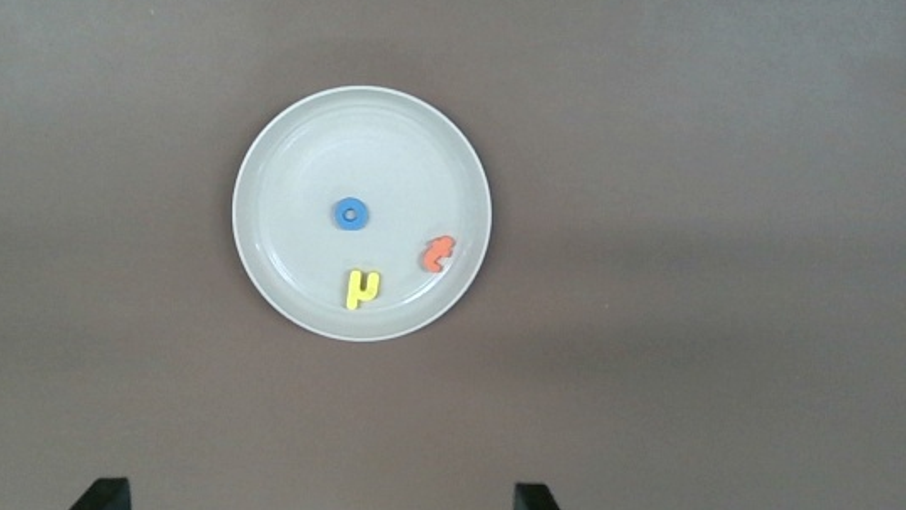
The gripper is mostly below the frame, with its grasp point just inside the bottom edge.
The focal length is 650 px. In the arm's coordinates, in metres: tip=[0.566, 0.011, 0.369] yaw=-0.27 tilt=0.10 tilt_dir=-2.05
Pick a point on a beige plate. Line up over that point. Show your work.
Beige plate: pixel (335, 142)
Spot straight below the gripper: (362, 238)
Gap right in the picture ~ -0.018 m
Gap up in the picture ~ 0.077 m
Picture right, in the arm's axes = (cos(yaw), sin(yaw)) = (cos(-0.27), sin(-0.27)) = (0.964, -0.267)
Picture up, in the arm's axes = (-sin(yaw), cos(yaw)) = (0.267, 0.964)
Move = gap right * picture right + gap up * picture up = -0.018 * (0.964, -0.267) + 0.077 * (0.267, 0.964) = (0.003, 0.079) m
Goal = tip + move = (0.566, 0.011) + (0.003, 0.079) = (0.569, 0.090) m
Distance to move = sqrt(0.003**2 + 0.079**2) = 0.079 m
Lined up before the move (within 0.02 m)? 0.079 >= 0.02, so no
